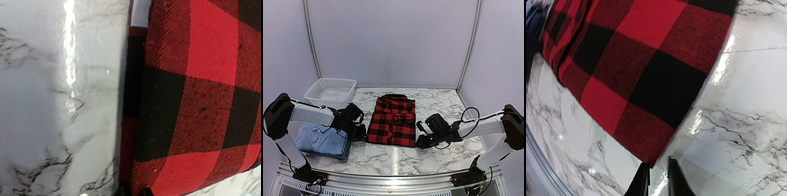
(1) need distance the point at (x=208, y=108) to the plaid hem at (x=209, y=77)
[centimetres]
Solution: In the real scene, the point at (x=208, y=108) and the plaid hem at (x=209, y=77) are separated by 1.6 cm, point to point.
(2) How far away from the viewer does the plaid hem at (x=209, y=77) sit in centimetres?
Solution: The range from the camera to the plaid hem at (x=209, y=77) is 8.0 cm.
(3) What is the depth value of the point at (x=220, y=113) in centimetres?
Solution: As far as I can tell, the point at (x=220, y=113) is 8.9 cm from the camera.
